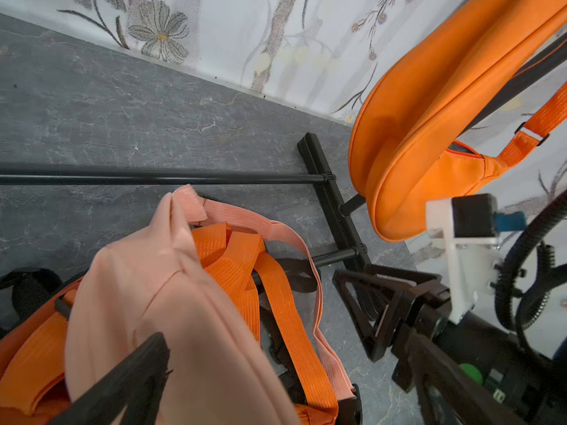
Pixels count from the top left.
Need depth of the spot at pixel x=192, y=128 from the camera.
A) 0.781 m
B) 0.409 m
B)
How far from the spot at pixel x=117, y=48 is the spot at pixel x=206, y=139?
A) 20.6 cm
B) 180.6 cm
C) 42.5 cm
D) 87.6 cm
A)
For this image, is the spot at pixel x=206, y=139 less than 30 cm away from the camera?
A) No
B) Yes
A)
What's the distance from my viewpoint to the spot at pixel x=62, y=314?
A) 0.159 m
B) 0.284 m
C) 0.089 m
A)
